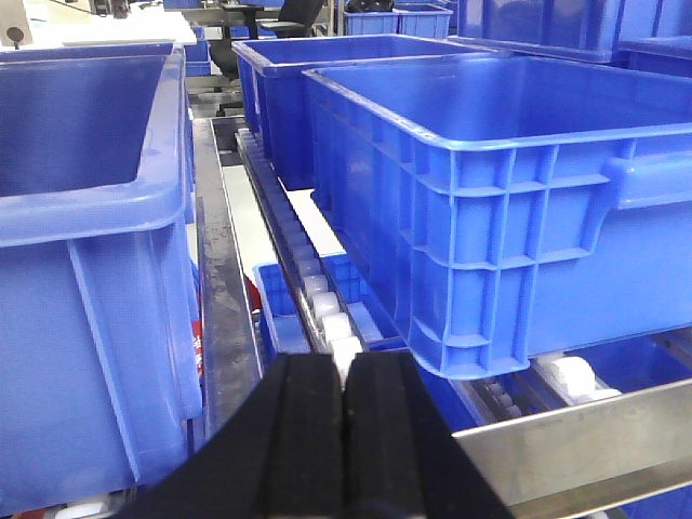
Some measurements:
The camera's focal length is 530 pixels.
Please report the distance between the lens and the large blue bin at (508, 207). (in millimetres) Return JSON.
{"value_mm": 318}
what is distance of the surface at (36, 145) to the camera
(in millimetres) Return JSON.
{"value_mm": 613}
Can you tell if the surface at (129, 400) is closer to the camera than the surface at (438, 173)? Return JSON.
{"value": true}
So how far away from us is the surface at (288, 449) in this picture, in millimetres? Return JSON.
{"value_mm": 82}
